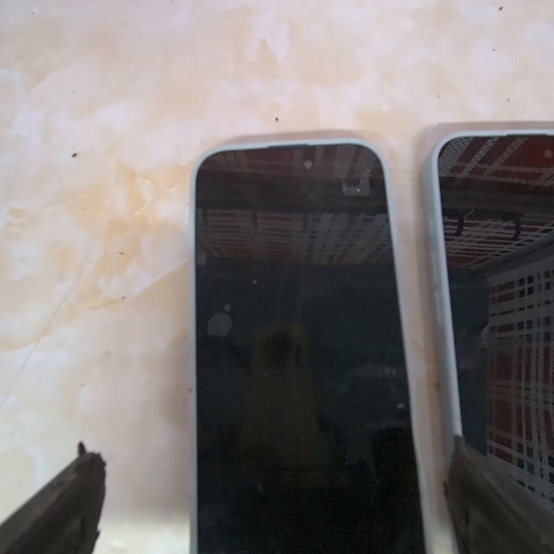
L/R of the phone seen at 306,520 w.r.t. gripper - Right.
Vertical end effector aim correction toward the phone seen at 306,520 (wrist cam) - Down.
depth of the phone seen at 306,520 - 10.9 cm.
